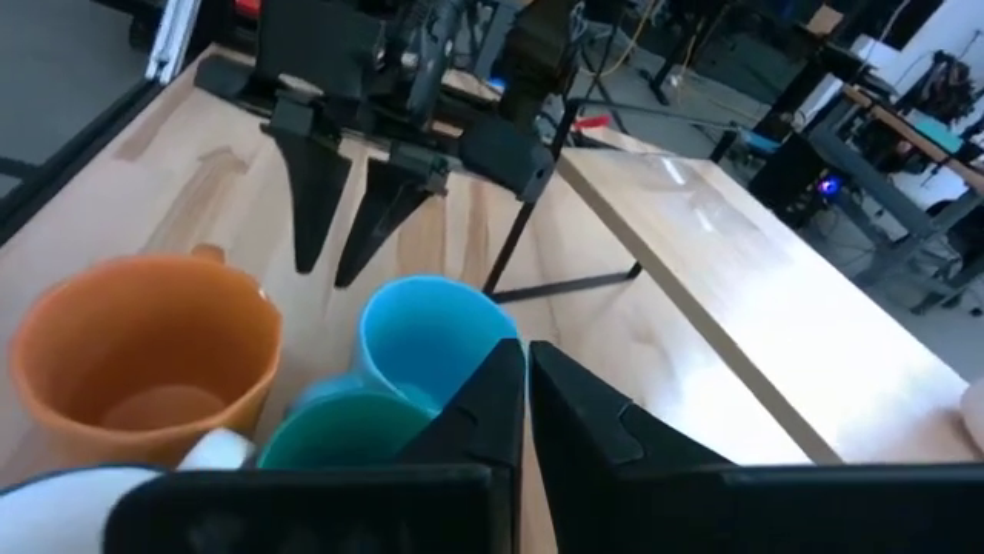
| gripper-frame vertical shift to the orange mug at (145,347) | 5.9 cm down |
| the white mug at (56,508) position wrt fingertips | 13.3 cm to the left, 5.5 cm down, 1.2 cm forward |
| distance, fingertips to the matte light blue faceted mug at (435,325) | 17.4 cm |
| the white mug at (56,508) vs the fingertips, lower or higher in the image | lower |
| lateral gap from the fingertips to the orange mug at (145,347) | 17.4 cm to the left |
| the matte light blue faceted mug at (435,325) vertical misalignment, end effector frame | 6.8 cm down |
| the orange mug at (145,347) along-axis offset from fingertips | 11.2 cm |
